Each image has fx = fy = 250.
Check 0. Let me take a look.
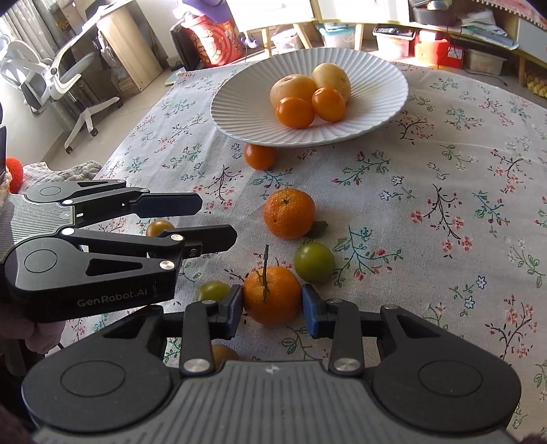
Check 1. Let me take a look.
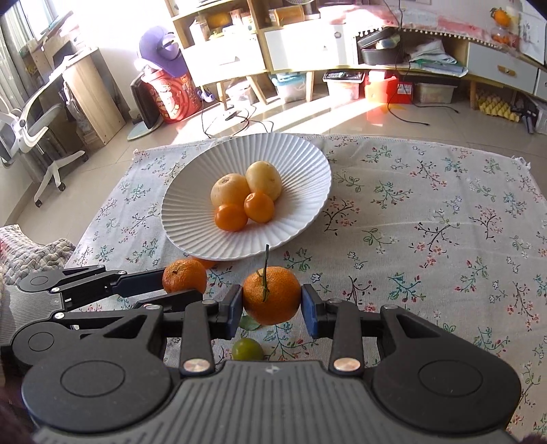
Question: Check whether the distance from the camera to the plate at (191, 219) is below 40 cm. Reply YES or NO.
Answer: YES

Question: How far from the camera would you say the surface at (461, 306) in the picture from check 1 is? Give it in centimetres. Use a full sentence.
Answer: Measured from the camera, the surface at (461, 306) in the picture from check 1 is 18.8 cm away.

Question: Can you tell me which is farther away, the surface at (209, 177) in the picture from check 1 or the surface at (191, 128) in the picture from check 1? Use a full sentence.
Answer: Comparing how far the surface at (209, 177) in the picture from check 1 and the surface at (191, 128) in the picture from check 1 are from the camera, the farther is the surface at (191, 128) in the picture from check 1.

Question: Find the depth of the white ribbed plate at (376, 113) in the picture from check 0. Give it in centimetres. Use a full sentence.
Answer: The z-distance from the camera to the white ribbed plate at (376, 113) in the picture from check 0 is 19.5 cm.

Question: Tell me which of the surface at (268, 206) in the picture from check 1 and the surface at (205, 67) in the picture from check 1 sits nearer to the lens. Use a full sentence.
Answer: Checking the surface at (268, 206) in the picture from check 1 against the surface at (205, 67) in the picture from check 1, the one with less depth is the surface at (268, 206) in the picture from check 1.

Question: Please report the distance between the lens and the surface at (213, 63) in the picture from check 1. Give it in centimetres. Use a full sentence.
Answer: The depth of the surface at (213, 63) in the picture from check 1 is 98.0 cm.

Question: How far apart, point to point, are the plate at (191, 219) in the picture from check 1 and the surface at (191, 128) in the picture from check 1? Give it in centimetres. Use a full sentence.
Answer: The 3D distance between the plate at (191, 219) in the picture from check 1 and the surface at (191, 128) in the picture from check 1 comes to 110.9 cm.

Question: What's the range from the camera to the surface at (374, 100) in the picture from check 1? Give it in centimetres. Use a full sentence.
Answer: The camera sees the surface at (374, 100) in the picture from check 1 at a depth of 100.5 cm.

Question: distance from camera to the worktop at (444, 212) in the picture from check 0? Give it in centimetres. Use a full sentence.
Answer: Along the camera's viewing axis, the worktop at (444, 212) in the picture from check 0 is 16.3 cm out.

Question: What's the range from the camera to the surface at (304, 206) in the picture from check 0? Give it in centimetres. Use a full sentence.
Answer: Seen from the camera, the surface at (304, 206) in the picture from check 0 lies at a depth of 17.5 cm.

